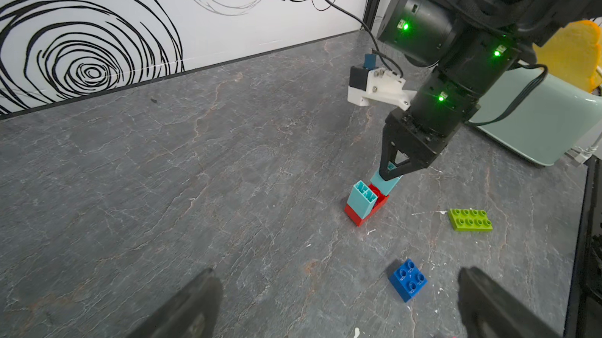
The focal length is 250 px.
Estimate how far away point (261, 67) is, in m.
0.590
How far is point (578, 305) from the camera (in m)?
0.353
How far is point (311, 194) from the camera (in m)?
0.384
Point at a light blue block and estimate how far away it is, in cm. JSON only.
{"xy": [362, 199], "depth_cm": 33.2}
